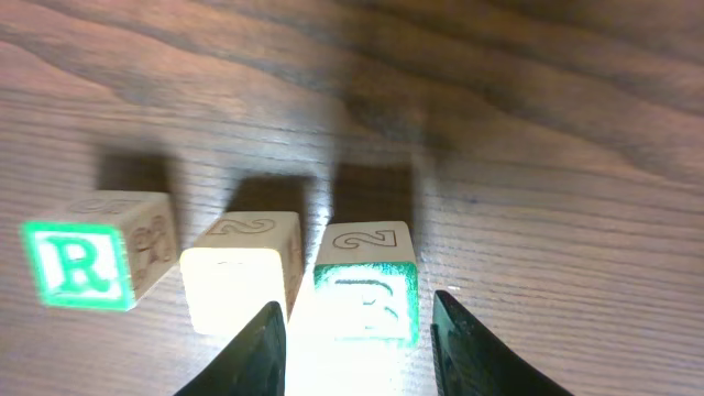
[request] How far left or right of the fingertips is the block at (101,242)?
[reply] left 7 cm
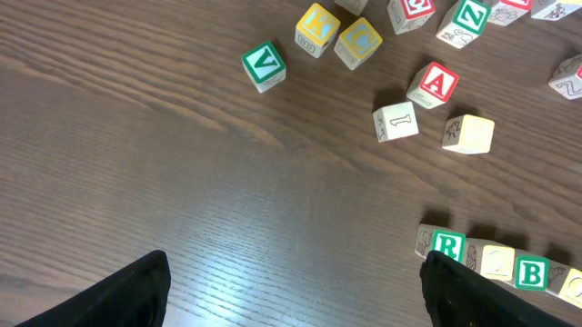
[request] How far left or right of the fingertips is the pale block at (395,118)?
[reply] right 9 cm
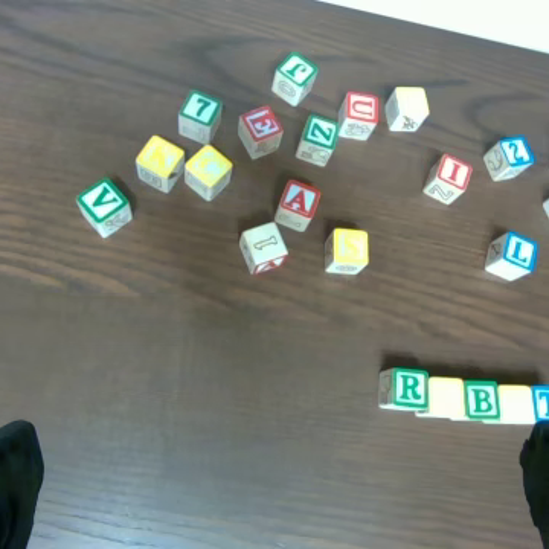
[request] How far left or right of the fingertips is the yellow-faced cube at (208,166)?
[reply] left 6 cm
